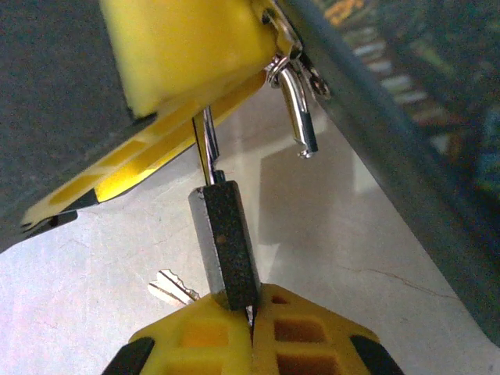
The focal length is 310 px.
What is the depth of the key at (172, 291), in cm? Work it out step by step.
True span ≈ 1.1 cm
Opposite edges: (165, 301), (182, 280)
Span in pixels = sqrt((182 - 165)^2 + (301 - 280)^2) = 27 px
Depth = focal length * true span / span in pixels = 310 * 1.1 / 27 = 12.6 cm
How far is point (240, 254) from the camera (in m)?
0.070
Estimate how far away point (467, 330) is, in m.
0.082
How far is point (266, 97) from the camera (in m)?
0.120
